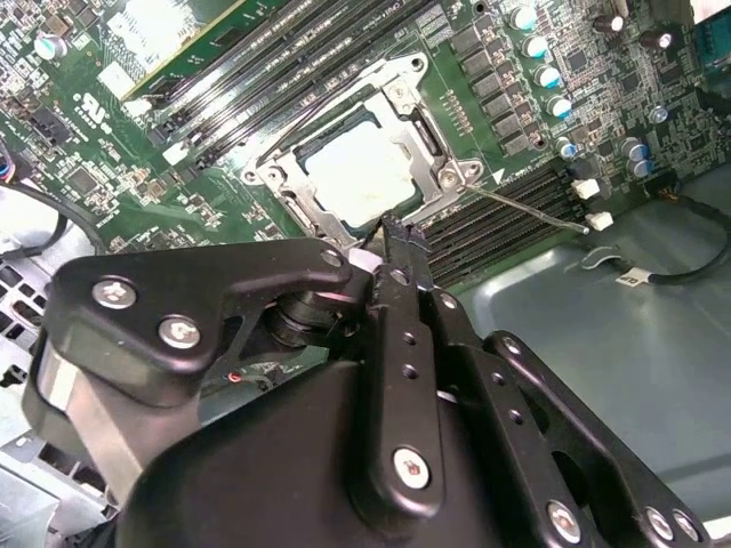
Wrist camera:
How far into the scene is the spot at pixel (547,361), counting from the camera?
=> 19.7 centimetres.
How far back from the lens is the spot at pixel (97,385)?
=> 6.7 centimetres.
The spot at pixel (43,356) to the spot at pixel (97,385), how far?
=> 1.2 centimetres.
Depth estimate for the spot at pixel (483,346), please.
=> 11.2 centimetres.
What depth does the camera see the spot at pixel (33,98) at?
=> 20.5 centimetres.
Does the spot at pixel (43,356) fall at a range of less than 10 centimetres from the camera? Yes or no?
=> Yes.
